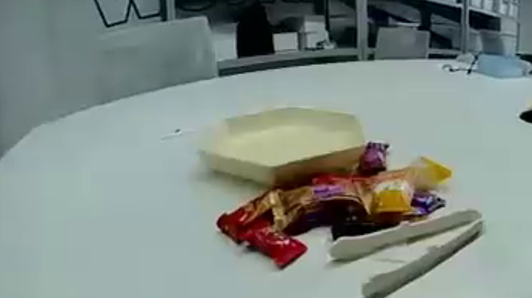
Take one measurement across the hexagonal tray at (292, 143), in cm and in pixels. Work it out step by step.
Actual size ≈ 19.9 cm
Opposite edges: (206, 161), (362, 130)
Apparent size = √((362 − 206)² + (161 − 130)²) = 159 px
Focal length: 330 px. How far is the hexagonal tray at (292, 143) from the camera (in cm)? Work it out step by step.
Distance = focal length × actual size / apparent size = 330 × 19.9 / 159 = 41.3 cm
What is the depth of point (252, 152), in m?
0.419
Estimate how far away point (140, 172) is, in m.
0.402
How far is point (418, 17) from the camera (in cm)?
294.9
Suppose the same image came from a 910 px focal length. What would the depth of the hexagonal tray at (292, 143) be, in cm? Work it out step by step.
Distance = focal length × actual size / apparent size = 910 × 19.9 / 159 = 113.9 cm
